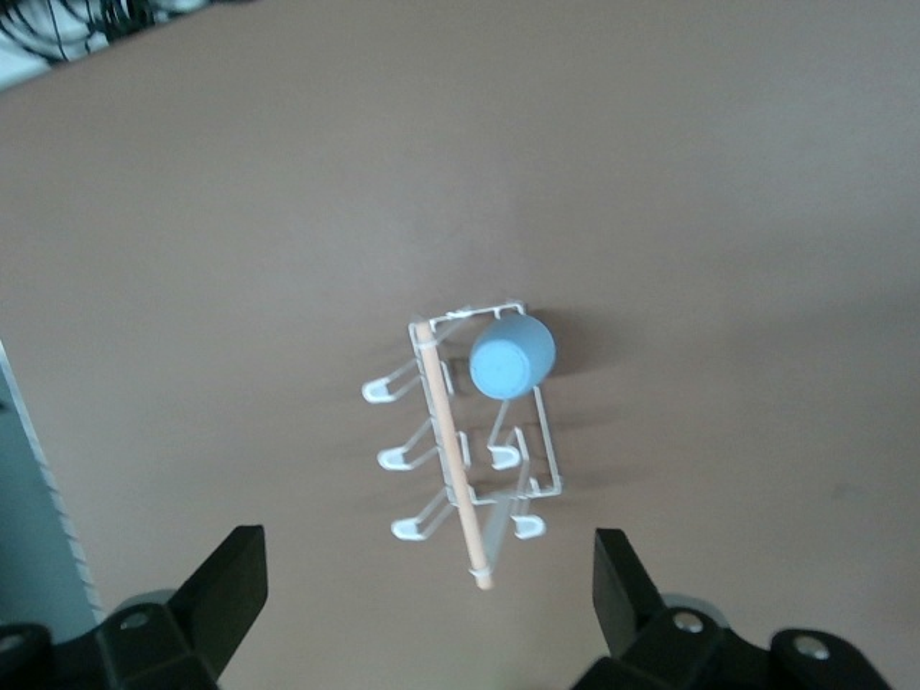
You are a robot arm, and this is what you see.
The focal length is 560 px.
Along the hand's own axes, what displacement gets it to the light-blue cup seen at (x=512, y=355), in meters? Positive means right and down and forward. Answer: 0.051, -0.031, 0.316
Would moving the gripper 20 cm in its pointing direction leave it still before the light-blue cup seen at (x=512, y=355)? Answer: Yes
